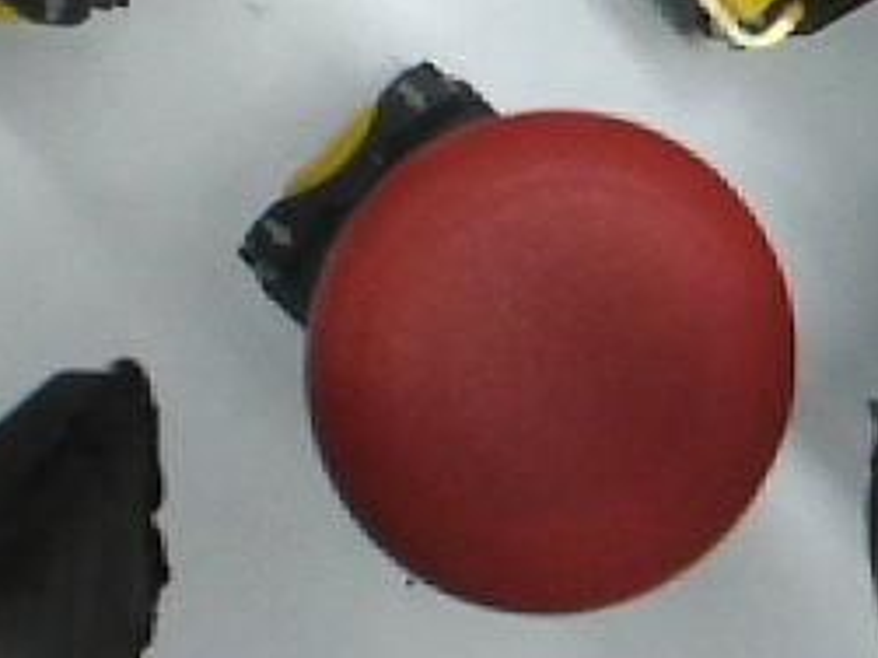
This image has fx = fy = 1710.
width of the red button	37 mm
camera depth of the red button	129 mm
